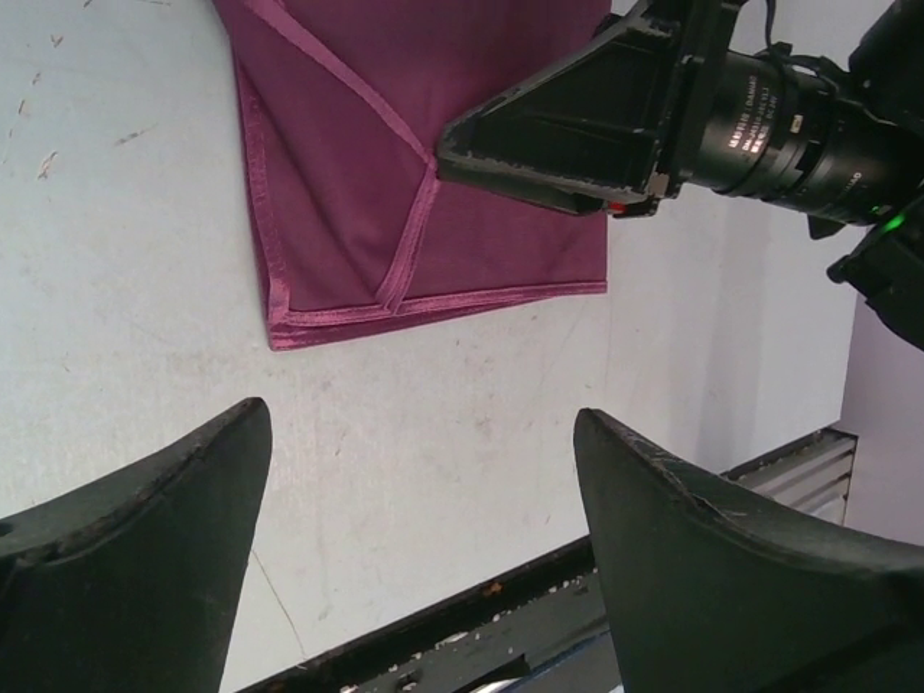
### Tell me how far the end effector's fingertips are from the cloth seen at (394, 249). Answer in cm. Round it. Tell me briefly.
Around 17 centimetres, I'd say.

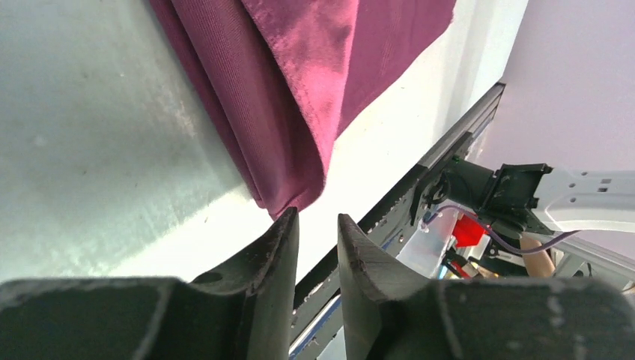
### Tell me how far the end effector's fingertips are from the cloth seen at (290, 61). Answer in cm. Round it. Tell me briefly.
Around 7 centimetres, I'd say.

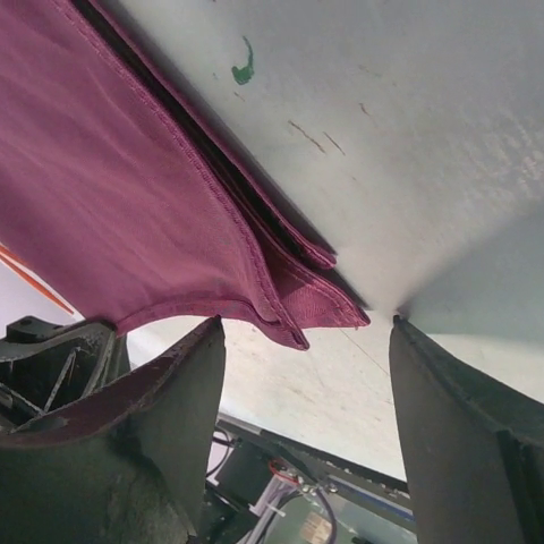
### Tell me how far the end effector's fingertips are from the cloth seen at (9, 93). Answer in cm. Round it. Tell me briefly.
Around 14 centimetres, I'd say.

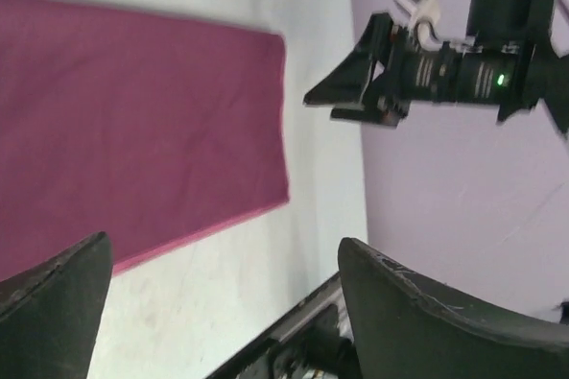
### Tell me how far the end effector's fingertips are from the cloth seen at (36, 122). Answer in cm. Round it. Tell me briefly.
Around 24 centimetres, I'd say.

